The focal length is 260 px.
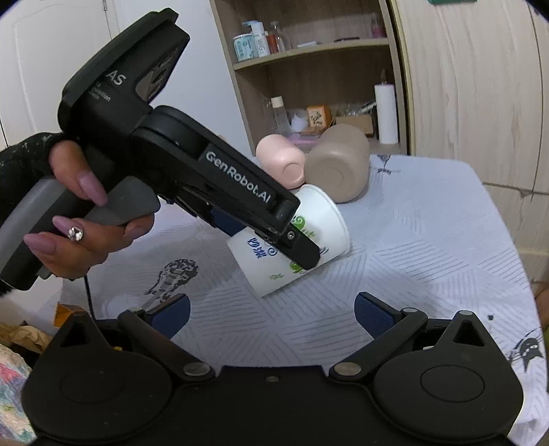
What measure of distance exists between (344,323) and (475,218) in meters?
0.203

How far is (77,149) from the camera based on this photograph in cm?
9.9

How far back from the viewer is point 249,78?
2.414ft

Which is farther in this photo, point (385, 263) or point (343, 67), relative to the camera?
point (343, 67)

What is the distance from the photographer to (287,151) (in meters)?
0.333

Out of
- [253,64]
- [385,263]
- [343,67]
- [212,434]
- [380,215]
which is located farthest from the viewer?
[343,67]

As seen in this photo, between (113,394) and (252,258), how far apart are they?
146 mm

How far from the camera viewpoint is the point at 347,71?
0.758 metres

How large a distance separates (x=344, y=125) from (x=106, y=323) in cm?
35.5

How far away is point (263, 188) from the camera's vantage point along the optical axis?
11.4 centimetres

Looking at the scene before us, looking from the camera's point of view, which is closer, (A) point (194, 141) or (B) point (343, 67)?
(A) point (194, 141)

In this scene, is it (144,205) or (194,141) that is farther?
(144,205)

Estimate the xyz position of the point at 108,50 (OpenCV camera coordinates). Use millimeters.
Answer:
(-85, -97, 84)

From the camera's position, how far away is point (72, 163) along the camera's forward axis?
0.313 ft

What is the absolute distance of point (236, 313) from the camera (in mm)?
201

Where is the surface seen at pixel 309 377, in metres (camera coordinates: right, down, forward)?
(0.009, 0.034, 0.055)

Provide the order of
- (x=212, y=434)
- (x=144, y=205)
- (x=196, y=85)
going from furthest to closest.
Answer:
(x=196, y=85) > (x=144, y=205) > (x=212, y=434)

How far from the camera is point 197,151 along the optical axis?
0.330 feet

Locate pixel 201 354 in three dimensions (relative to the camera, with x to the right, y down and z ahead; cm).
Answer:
(-5.3, 8.8, 17.3)

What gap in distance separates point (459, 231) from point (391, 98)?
55.8cm

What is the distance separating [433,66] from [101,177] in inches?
25.51

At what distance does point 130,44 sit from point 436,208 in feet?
1.052

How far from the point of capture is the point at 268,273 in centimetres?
18.6
